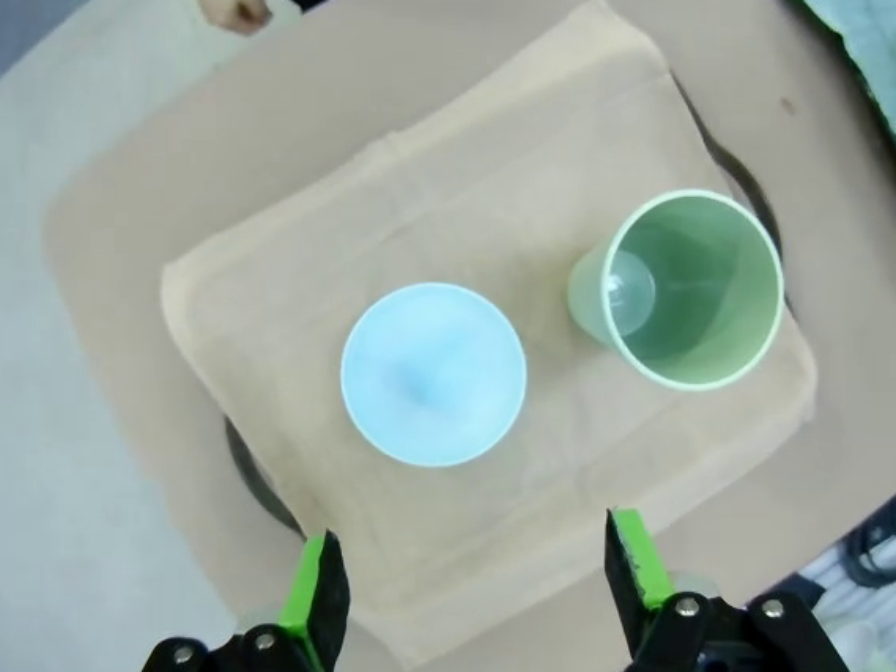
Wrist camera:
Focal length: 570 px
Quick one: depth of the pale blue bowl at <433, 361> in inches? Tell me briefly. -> It's about 14.3in away.
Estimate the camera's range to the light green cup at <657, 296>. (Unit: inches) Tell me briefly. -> 14.4in.
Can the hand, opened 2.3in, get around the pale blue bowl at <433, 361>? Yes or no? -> No.
